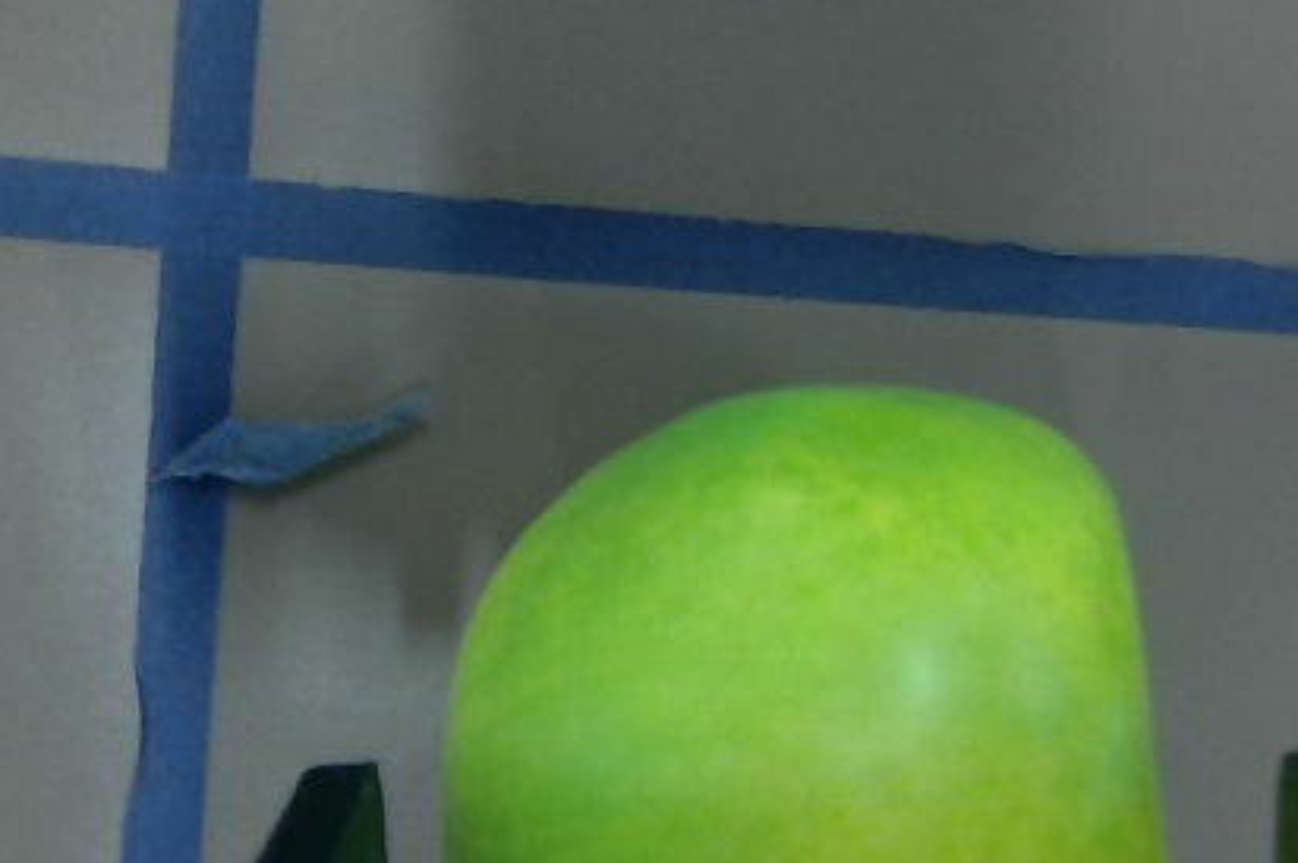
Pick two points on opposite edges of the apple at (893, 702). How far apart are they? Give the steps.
Actual size ≈ 6.6 cm
Endpoints: (452, 702), (1148, 702)
Size in the image = 1148 - 452 = 696 px
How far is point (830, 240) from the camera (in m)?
0.193
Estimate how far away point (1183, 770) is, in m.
0.204
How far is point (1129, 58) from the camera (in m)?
0.196
